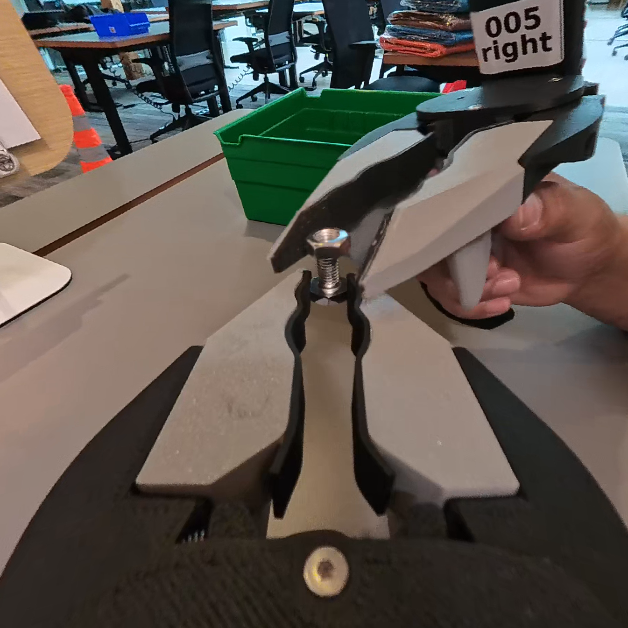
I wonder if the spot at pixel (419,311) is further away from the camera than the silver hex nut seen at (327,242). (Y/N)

Y

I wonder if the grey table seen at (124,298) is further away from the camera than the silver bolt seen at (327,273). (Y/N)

Y

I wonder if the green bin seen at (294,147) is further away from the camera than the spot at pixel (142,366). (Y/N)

Y

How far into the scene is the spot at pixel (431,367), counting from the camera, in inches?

Approx. 3.4 in

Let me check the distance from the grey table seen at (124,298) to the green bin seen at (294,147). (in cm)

Approx. 21.4 cm

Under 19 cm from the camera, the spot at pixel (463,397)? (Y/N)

Y

